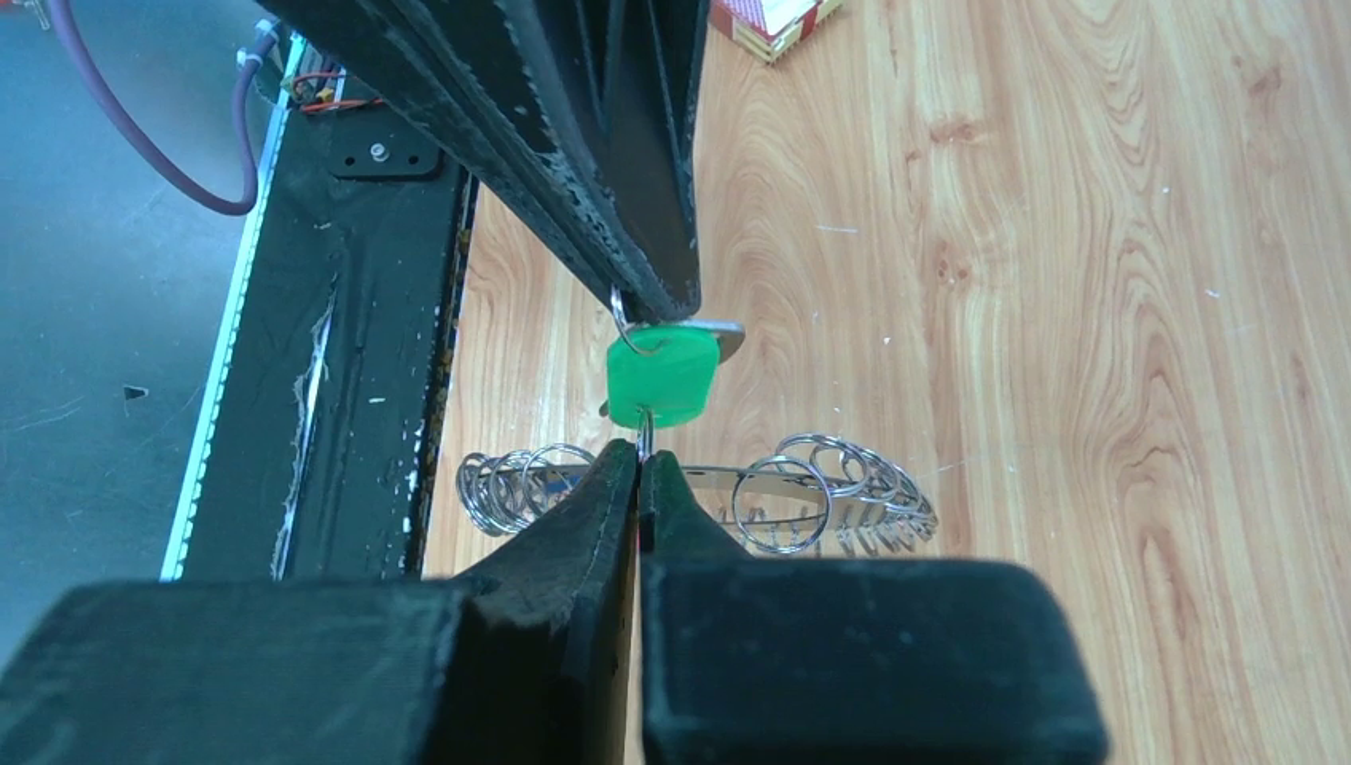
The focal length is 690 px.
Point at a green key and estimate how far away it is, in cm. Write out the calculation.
Position in the image: (658, 381)
Opposite edges: (607, 376), (712, 376)
Apparent span = 712 - 607 = 105 px
Real span ≈ 2.1 cm
Distance from the camera = focal length * real span / apparent span = 690 * 2.1 / 105 = 13.8 cm
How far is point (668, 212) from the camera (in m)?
0.12
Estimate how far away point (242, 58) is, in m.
0.45
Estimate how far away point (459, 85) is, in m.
0.09
